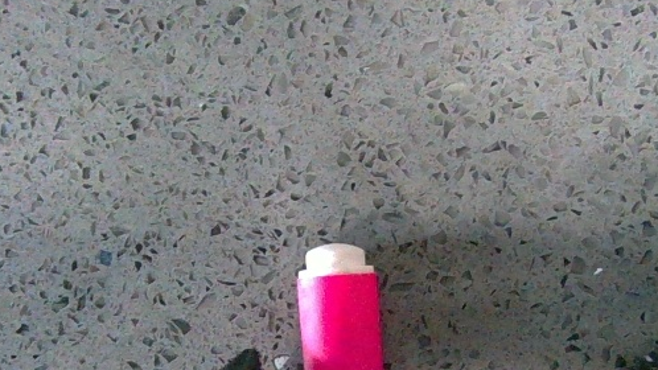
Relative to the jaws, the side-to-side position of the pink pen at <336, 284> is 0.7 in left.
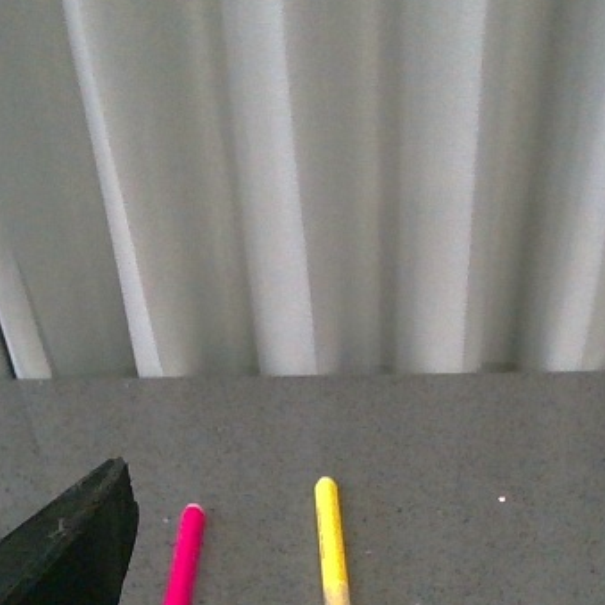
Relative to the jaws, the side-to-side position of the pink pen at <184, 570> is 4.6 in left.
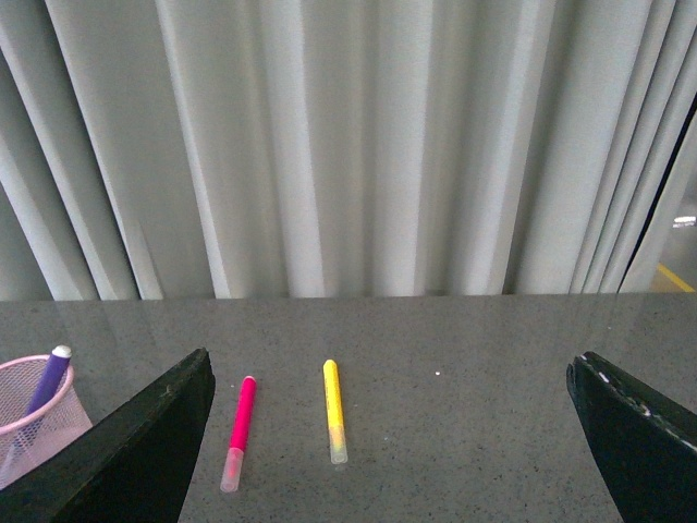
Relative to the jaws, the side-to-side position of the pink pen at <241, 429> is 4.6 in left.
